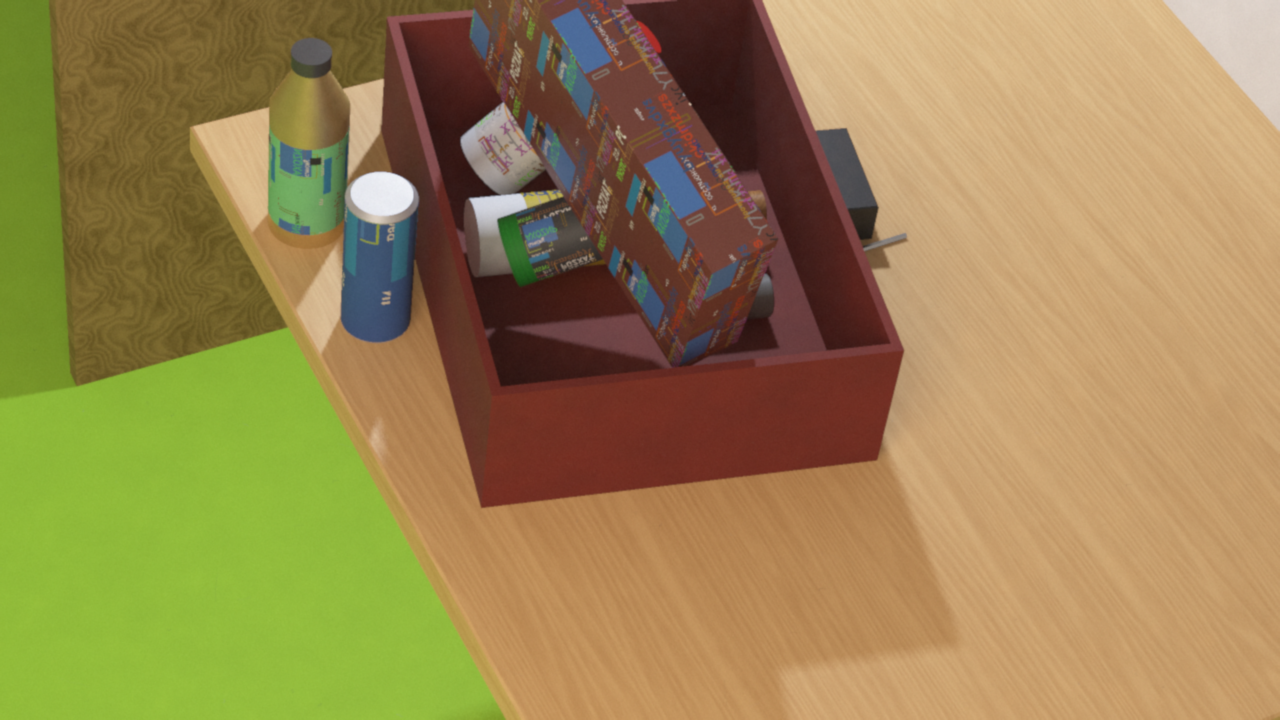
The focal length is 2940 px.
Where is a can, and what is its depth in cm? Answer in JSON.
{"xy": [378, 257], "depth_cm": 213.5}
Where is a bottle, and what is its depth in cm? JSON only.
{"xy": [308, 150], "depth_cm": 219.2}
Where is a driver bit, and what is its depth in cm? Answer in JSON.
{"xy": [885, 241], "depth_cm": 233.3}
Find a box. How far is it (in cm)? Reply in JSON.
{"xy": [631, 165], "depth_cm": 199.0}
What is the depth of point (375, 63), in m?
2.85
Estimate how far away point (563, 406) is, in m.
2.05
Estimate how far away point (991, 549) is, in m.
2.13
